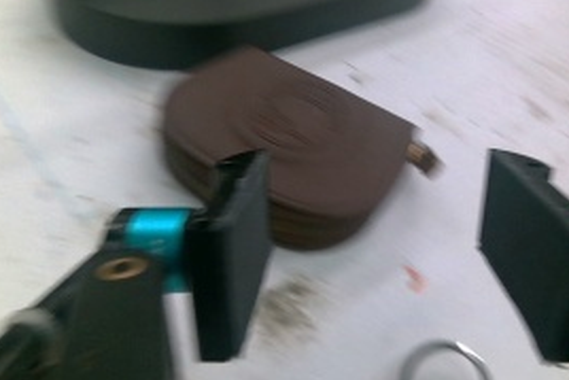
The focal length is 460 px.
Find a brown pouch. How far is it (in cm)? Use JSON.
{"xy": [249, 105], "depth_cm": 20.4}
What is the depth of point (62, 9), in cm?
24.8
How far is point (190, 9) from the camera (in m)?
0.30
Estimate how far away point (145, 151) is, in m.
0.21
